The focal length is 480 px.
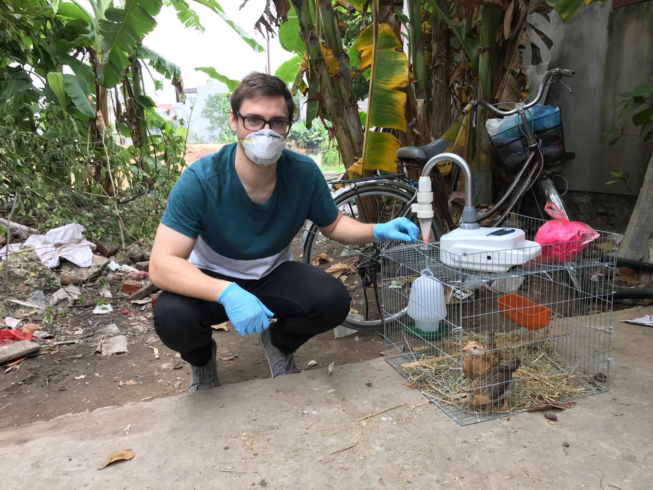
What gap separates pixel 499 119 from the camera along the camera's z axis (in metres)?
3.15

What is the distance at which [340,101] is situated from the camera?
126 inches

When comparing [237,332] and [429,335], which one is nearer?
[429,335]

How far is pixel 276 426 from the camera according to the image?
1731 millimetres

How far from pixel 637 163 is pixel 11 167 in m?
4.56

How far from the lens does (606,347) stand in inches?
89.3

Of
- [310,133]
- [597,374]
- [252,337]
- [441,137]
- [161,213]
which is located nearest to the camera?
[597,374]

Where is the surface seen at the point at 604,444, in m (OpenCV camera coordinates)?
(0.92, 0.66, 1.59)

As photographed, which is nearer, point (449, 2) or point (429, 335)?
point (429, 335)

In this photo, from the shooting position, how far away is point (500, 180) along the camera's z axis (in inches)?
151

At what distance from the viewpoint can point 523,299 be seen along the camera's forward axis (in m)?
1.98

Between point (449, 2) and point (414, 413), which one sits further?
point (449, 2)

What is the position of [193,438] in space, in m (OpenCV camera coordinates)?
(-0.46, 0.67, 1.67)

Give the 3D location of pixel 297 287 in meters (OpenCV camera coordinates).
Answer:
(-0.13, 0.18, 2.08)

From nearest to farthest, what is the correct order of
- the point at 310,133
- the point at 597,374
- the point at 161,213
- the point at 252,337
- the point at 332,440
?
the point at 332,440, the point at 597,374, the point at 252,337, the point at 161,213, the point at 310,133

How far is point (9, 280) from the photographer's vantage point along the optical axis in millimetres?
3277

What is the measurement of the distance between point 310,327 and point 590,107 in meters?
2.97

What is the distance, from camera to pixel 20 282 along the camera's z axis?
3.27 metres

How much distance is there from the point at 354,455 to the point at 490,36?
294 cm

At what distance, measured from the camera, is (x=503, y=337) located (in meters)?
2.26

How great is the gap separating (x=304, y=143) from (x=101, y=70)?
7.19 meters

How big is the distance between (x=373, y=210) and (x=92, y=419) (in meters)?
1.99

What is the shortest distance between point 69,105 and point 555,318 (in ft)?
14.8
